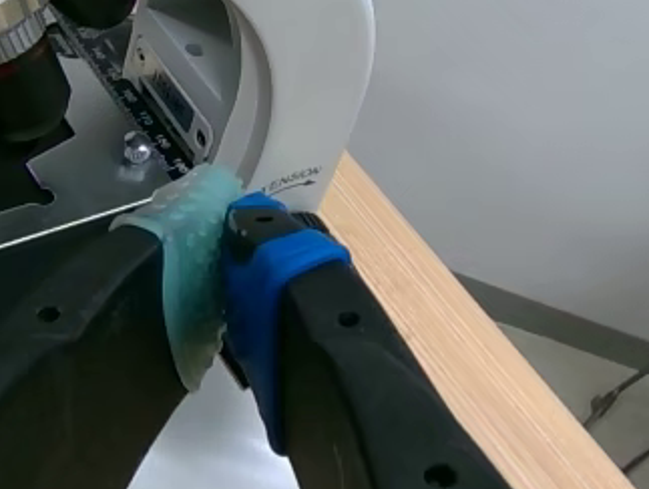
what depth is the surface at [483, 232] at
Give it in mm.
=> About 1361 mm
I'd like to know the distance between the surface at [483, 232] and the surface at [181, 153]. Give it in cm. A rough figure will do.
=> About 117 cm
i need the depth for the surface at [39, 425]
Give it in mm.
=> About 80 mm
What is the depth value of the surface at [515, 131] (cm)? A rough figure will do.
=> About 121 cm
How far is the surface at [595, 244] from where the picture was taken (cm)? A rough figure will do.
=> About 138 cm
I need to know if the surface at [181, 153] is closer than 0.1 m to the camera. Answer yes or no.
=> No
